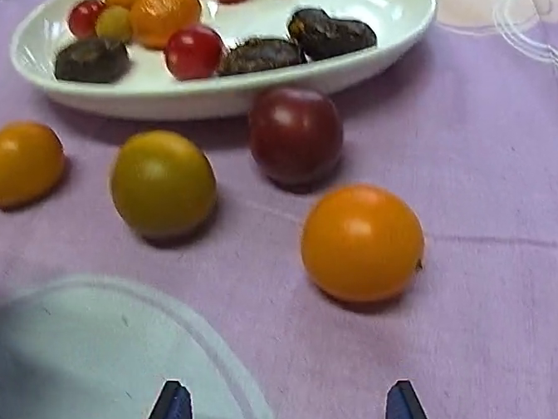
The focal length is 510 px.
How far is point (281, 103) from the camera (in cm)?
18.8
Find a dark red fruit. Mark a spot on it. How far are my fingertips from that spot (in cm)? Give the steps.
Where the fingertips would meet: at (294, 406), depth ≈ 12.9 cm
Dark red fruit: at (295, 135), depth ≈ 18.6 cm
Ahead = object depth - fingertip depth = 18.6 - 12.9 = 5.7 cm
Right of the fingertips ≈ 0.1 cm
Down from the fingertips ≈ -8.4 cm
Total distance = √(ahead² + right² + down²) = √(5.7² + 0.1² + (-8.4)²) = 10.2 cm
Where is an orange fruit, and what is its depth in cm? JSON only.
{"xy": [19, 163], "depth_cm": 19.1}
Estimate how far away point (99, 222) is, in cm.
19.8
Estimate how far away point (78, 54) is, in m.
0.237
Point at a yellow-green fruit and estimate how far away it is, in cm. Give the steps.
Position in the image: (164, 182)
Edge pixels: (152, 131), (174, 240)
Span in the image = √((174 - 152)² + (240 - 131)²) = 111 px
Actual span ≈ 4.0 cm
Depth = focal length · actual span / span in the image = 510 · 4.0 / 111 = 18.4 cm
